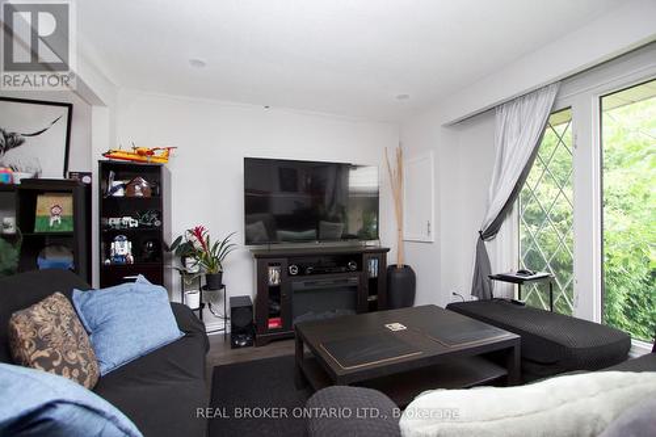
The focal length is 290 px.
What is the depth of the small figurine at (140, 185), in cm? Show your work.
Endpoints: (124, 189), (151, 189)
True span ≈ 22.5 cm
Span in the image = 151 − 124 = 27 px
Distance = focal length × true span ÷ span in the image = 290 × 22.5 ÷ 27 = 241.7 cm
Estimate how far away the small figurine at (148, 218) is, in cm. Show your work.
Endpoints: (134, 217), (160, 217)
True span ≈ 22.8 cm
Span in the image = 160 − 134 = 26 px
Distance = focal length × true span ÷ span in the image = 290 × 22.8 ÷ 26 = 254.3 cm
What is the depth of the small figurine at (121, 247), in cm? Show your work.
Endpoints: (119, 234), (119, 264)
True span ≈ 24.4 cm
Span in the image = 264 − 234 = 30 px
Distance = focal length × true span ÷ span in the image = 290 × 24.4 ÷ 30 = 235.9 cm
